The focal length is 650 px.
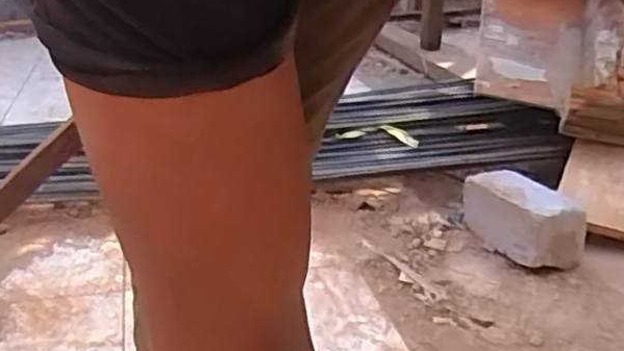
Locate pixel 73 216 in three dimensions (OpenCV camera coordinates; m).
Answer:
(-0.515, 0.087, 1.340)

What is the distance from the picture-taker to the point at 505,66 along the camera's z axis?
1.41 metres

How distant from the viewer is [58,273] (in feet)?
3.76

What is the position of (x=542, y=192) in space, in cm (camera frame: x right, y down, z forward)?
(37.2, 2.2, 119.1)

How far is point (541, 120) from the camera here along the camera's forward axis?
1543 millimetres

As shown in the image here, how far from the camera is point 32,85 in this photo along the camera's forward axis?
8.564ft

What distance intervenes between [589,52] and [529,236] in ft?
1.55

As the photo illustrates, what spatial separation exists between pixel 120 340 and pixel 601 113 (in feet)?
3.18

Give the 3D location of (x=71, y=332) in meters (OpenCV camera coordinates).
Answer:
(-0.374, 0.241, 0.976)

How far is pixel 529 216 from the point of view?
1142 mm

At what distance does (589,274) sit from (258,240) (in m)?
1.04

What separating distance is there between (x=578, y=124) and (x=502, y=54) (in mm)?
201

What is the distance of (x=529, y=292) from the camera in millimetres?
1126

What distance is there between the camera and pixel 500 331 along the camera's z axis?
1039 millimetres

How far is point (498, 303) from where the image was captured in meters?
1.09

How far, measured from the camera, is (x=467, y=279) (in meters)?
1.16
